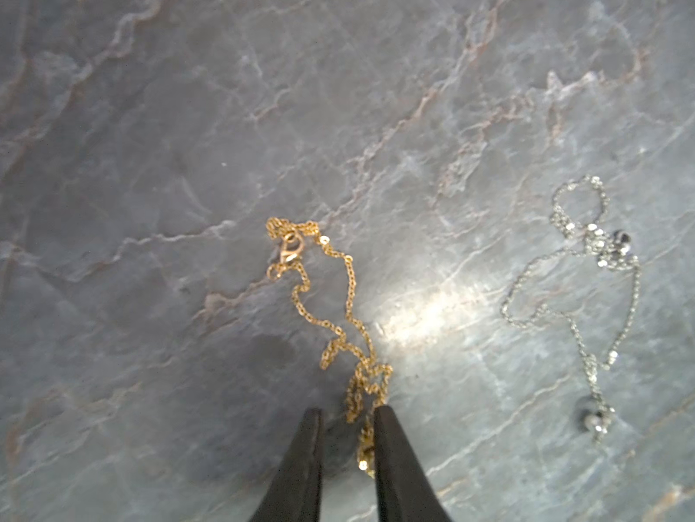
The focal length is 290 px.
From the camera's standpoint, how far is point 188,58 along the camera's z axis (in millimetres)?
79

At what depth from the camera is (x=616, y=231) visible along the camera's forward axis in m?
0.11

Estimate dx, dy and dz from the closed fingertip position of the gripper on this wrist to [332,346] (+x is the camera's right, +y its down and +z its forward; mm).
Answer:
(-3, -23, 0)

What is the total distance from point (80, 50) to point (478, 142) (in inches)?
4.55

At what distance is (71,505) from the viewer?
90 mm

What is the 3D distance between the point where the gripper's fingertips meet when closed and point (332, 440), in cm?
0.9

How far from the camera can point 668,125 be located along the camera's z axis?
4.12 inches

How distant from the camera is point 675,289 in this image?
0.11 metres

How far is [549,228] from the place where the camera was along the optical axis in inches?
4.03

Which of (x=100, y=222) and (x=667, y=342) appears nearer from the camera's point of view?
(x=100, y=222)

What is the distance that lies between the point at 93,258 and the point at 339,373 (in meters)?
0.08

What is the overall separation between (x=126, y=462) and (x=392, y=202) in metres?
0.11

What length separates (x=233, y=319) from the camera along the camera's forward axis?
90mm

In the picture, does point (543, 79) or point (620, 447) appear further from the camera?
point (620, 447)

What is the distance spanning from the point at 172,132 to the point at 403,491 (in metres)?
0.10

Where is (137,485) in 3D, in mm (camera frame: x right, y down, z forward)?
(-67, 66, 92)

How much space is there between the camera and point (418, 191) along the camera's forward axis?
9.4cm

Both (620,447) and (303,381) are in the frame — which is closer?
(303,381)

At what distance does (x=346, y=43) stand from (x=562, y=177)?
0.270 feet

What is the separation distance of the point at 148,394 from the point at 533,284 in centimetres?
13.1

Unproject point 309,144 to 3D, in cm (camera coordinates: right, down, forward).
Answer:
(-1.2, -3.3, 8.7)

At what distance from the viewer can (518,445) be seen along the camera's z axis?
0.368ft

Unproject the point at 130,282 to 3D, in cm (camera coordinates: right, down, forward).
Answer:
(-6.3, 0.6, 8.4)

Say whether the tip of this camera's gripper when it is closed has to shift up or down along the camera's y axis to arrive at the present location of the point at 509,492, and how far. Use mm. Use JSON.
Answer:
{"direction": "down", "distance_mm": 34}

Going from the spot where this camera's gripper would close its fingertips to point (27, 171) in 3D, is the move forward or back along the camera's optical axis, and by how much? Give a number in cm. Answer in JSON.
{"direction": "back", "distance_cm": 1.9}
